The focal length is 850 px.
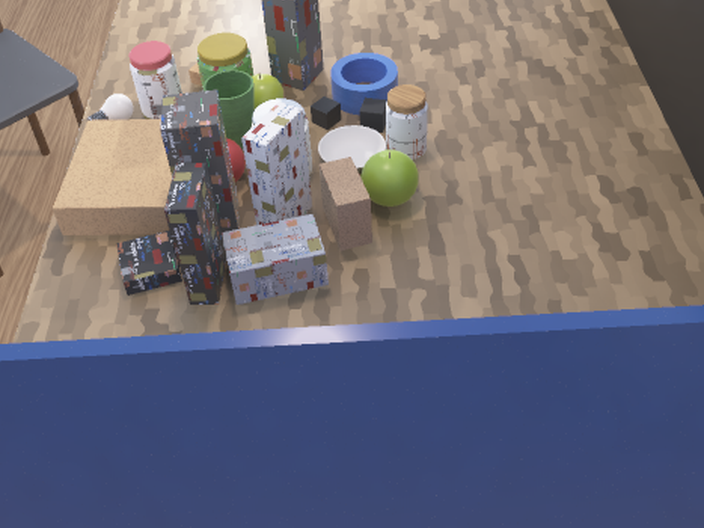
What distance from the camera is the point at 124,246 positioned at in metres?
1.151

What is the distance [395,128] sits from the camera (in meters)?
1.242

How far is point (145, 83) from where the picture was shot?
1.315m

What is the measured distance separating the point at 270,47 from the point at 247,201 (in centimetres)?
30.7

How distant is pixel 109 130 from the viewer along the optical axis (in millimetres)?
1284

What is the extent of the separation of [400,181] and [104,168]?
1.415 ft

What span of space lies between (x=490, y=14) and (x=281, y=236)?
723 millimetres

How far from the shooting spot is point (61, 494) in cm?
96.9

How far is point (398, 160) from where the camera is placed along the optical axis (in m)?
1.175

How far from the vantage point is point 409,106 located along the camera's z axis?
121.1 cm

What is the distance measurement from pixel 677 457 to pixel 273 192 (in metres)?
0.580

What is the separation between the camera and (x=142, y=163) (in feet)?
4.024

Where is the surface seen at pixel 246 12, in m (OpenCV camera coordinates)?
(-0.204, -0.484, 1.607)

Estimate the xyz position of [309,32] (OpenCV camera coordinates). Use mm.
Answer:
(-70, -381, 1375)

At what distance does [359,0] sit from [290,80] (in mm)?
305

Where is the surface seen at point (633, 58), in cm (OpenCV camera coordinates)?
(48.5, -35.5, 144.7)

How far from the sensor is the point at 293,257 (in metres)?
1.074
